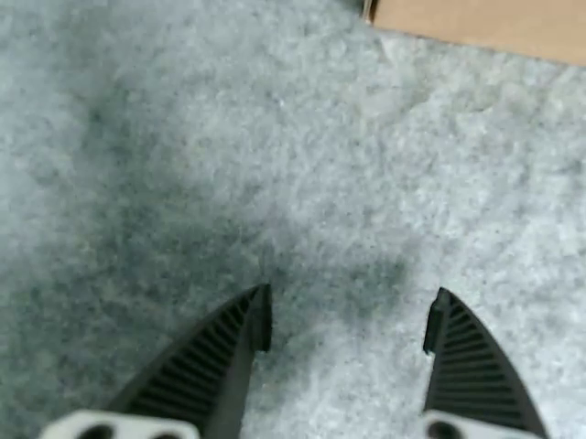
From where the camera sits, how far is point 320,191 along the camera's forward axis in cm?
13.4

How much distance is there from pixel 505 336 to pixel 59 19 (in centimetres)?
18.2

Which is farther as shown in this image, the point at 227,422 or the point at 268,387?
the point at 268,387

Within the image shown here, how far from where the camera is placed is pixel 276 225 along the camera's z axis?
132 mm

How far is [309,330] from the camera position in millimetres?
128

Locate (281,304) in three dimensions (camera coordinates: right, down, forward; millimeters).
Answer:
(-7, 26, 129)

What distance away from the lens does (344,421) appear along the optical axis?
124mm

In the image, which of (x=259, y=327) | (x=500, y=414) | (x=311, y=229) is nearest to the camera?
(x=500, y=414)

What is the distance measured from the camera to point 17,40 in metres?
0.14

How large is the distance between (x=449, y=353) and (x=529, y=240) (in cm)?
5.8

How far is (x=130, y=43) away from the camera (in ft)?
0.47

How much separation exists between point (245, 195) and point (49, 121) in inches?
2.78

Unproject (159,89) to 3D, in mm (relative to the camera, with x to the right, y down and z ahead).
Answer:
(-49, -44, 140)

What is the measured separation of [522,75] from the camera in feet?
0.46

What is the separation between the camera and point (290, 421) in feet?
0.41

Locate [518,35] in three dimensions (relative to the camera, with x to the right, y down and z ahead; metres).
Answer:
(0.068, -0.059, 0.132)

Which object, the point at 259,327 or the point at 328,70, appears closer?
the point at 259,327

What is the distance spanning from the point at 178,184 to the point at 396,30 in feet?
0.30

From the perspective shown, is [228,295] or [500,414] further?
[228,295]

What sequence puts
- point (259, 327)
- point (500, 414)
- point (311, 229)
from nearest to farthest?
1. point (500, 414)
2. point (259, 327)
3. point (311, 229)

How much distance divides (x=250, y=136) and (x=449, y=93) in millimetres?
68

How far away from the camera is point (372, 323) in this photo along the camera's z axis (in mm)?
128

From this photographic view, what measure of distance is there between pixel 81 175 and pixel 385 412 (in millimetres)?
122
